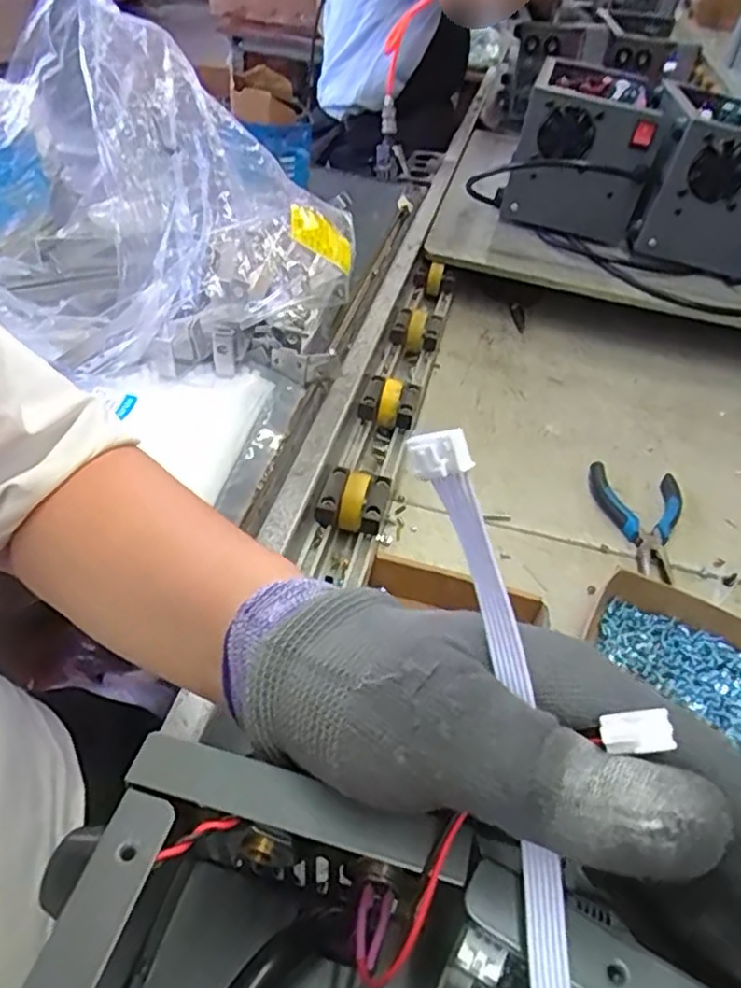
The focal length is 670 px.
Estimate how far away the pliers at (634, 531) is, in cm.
63.3
